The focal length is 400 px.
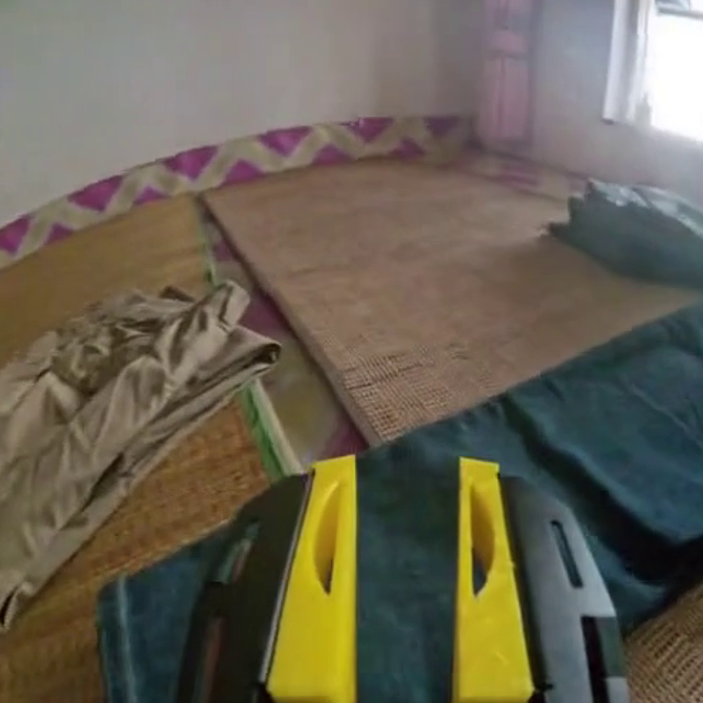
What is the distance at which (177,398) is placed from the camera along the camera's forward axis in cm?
45.7

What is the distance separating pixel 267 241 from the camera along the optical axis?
3.365 feet

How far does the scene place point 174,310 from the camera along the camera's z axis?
0.594 meters

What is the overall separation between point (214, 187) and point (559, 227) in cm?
155.1

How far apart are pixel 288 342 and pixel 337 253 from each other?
0.358 m

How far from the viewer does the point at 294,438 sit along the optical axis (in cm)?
45.4

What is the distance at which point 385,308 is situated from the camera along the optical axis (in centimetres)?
66.0

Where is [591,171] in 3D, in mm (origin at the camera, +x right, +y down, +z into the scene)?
(1124, -964, 1735)

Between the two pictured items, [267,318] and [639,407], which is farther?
[267,318]

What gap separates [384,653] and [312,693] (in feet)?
0.779

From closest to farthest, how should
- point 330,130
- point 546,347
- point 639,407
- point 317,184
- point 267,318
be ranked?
point 639,407
point 546,347
point 267,318
point 317,184
point 330,130

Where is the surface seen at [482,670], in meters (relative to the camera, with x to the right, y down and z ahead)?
(0.021, 0.053, 0.051)

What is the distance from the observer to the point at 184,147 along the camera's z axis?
1785 millimetres

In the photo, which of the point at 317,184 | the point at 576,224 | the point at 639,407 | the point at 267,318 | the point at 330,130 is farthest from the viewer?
the point at 330,130

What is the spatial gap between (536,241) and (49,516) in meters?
1.038

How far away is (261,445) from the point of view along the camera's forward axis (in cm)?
41.3

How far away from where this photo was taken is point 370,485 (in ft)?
1.193

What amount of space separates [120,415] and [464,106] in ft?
8.226

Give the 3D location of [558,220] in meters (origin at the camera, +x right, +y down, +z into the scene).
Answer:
(0.578, -0.411, 1.075)

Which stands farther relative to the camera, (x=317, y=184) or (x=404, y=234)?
(x=317, y=184)

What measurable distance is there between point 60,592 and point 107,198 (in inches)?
76.23

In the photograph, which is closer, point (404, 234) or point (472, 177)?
point (404, 234)

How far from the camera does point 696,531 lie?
25.8 centimetres
